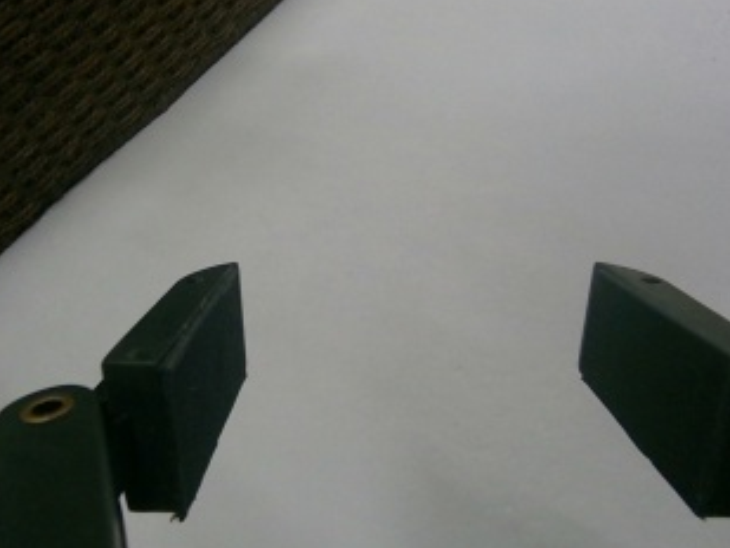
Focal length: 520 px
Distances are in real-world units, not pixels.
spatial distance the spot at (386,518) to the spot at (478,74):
24 cm
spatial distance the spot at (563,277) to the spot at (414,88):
16 cm
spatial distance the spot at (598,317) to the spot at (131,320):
24 cm
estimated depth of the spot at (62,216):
35 cm
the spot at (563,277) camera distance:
20 cm
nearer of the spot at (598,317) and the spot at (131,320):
the spot at (598,317)
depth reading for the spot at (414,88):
31 cm
